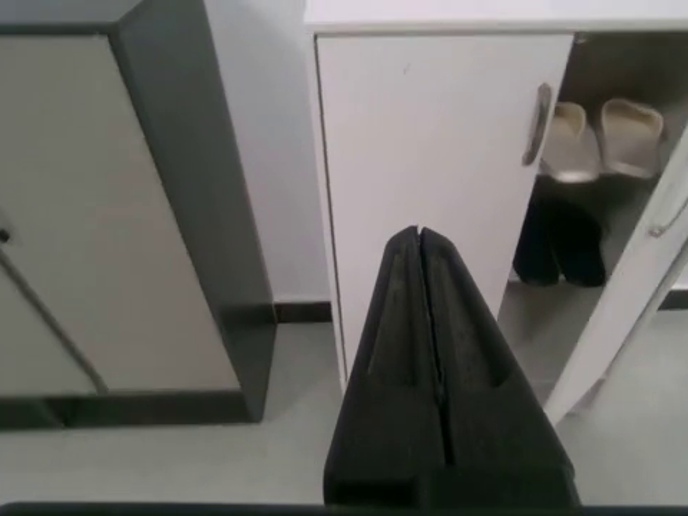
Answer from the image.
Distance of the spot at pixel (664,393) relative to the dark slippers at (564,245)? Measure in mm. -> 484 mm
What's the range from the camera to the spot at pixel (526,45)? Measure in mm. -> 428 mm
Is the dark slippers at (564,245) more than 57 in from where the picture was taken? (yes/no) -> no
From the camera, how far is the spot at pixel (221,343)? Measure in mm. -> 761 mm
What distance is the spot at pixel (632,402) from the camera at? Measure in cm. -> 96.1 cm
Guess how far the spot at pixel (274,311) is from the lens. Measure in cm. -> 112.2 cm
